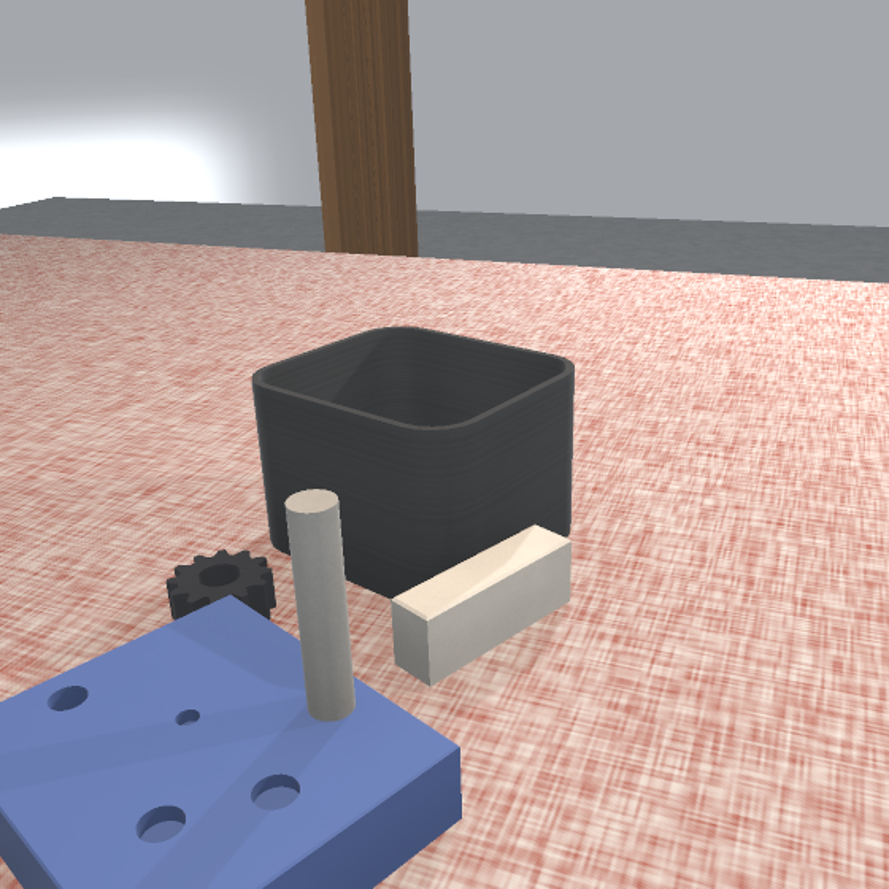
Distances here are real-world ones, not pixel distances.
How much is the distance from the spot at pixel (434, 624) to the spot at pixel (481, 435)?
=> about 0.058 meters
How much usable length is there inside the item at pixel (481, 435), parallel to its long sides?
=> about 0.085 meters
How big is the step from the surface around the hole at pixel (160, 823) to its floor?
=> about 0.004 meters
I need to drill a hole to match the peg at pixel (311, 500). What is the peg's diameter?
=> about 0.011 meters
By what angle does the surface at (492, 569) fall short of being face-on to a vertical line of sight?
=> about 1°
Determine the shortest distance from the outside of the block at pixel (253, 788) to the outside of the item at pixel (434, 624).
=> about 0.027 meters
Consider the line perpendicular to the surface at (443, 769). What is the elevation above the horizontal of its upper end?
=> about 1°
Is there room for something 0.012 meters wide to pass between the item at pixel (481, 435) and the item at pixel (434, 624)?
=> nope
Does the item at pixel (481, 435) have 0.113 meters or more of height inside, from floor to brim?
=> nope
